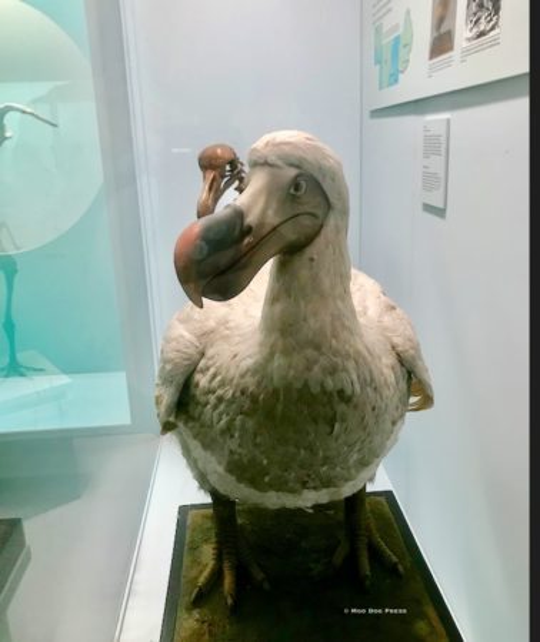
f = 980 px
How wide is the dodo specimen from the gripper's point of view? 1.4 feet.
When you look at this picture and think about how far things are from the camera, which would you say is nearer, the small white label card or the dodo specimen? The dodo specimen.
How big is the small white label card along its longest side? 0.6 feet.
